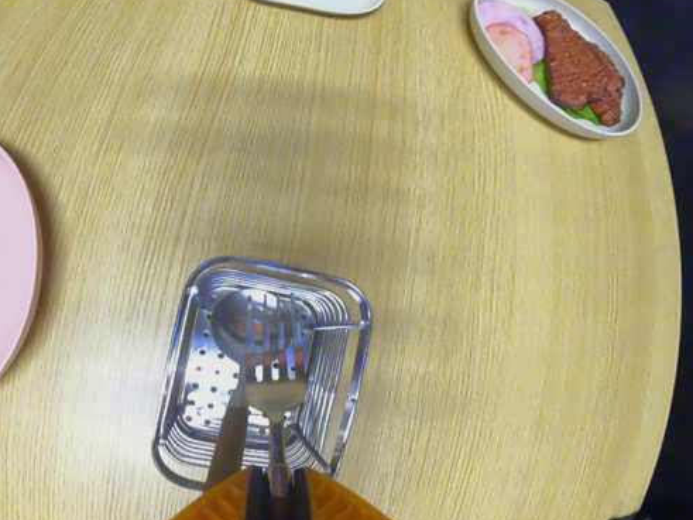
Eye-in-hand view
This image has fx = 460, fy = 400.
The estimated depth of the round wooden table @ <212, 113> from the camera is 29.1 cm.
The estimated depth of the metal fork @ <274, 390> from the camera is 16.8 cm.
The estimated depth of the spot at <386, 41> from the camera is 34.1 cm.
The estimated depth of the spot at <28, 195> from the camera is 21.8 cm.
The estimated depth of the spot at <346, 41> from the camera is 33.2 cm.
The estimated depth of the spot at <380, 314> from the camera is 28.6 cm.
